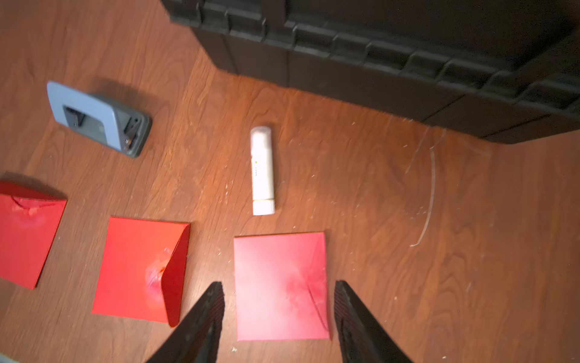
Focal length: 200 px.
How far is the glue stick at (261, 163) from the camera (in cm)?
22.7
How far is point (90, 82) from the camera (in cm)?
29.4
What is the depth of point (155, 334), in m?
0.244
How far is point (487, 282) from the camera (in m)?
0.227
